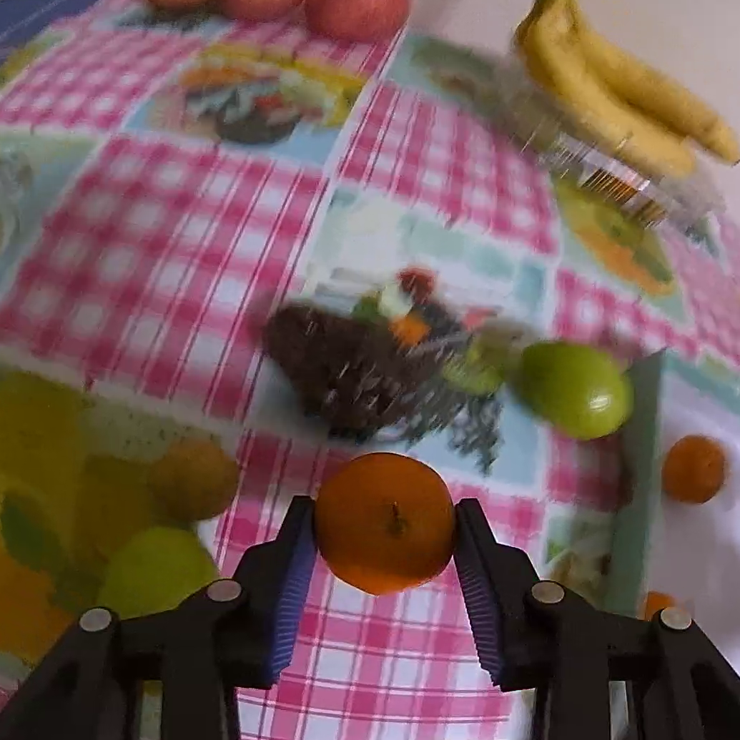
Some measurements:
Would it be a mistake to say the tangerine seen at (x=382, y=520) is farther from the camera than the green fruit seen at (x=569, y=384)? Yes.
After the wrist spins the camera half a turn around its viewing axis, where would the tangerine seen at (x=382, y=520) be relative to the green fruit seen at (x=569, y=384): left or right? Right.
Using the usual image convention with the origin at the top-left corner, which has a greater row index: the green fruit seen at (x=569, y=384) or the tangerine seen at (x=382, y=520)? The tangerine.
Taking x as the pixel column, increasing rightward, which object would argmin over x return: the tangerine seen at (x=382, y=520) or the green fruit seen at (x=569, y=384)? The tangerine.
